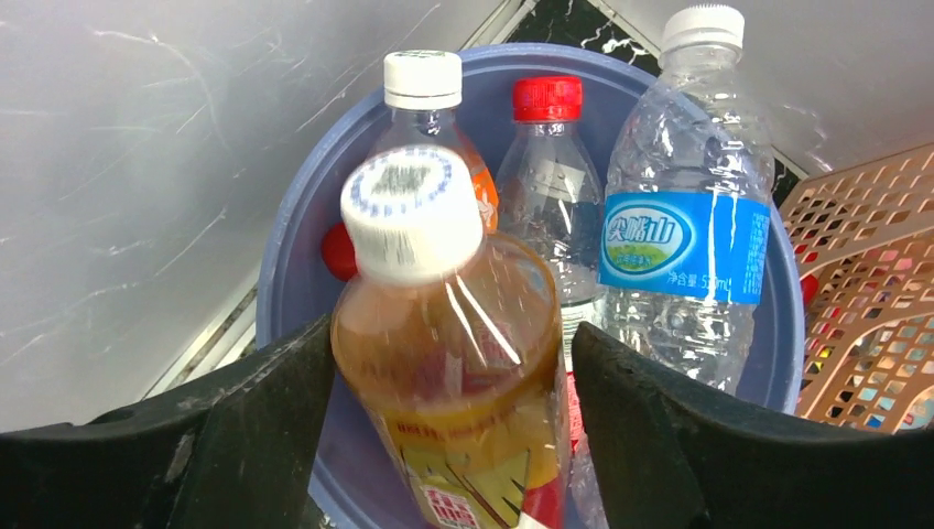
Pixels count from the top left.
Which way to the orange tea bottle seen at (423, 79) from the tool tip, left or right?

The side of the gripper that the orange tea bottle seen at (423, 79) is on is the left.

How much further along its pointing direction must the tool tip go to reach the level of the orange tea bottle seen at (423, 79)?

Ignoring sideways offset, the orange tea bottle seen at (423, 79) is ahead of the fingertips along the tool axis by 7.9 cm.

